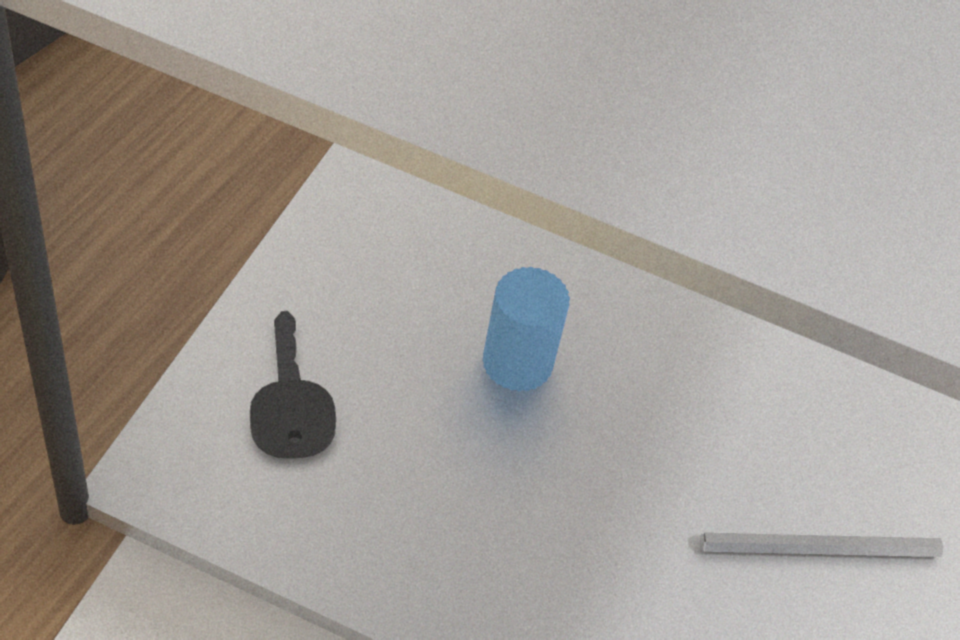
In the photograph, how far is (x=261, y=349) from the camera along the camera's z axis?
43.7 centimetres

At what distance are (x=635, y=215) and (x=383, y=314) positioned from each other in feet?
0.697

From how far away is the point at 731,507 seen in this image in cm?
42.3

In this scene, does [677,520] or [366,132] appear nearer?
[366,132]

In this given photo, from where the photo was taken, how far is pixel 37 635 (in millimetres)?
387

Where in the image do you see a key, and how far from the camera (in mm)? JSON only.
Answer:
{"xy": [291, 404], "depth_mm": 423}

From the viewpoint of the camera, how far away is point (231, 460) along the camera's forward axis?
414 millimetres

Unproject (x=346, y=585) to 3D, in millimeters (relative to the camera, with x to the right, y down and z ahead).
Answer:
(-34, 68, 396)

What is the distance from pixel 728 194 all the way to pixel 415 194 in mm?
239

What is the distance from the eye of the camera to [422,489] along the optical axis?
415 mm

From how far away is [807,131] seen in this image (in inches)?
10.25

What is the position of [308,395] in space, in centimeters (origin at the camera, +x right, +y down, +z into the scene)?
(-4.7, 2.1, 42.5)

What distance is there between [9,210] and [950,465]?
0.889ft

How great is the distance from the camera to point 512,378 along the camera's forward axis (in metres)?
0.434

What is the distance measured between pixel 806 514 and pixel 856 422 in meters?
0.037

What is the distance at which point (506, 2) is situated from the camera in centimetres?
27.2

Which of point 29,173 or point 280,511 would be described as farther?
point 280,511

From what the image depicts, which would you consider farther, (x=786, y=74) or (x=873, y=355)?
(x=786, y=74)
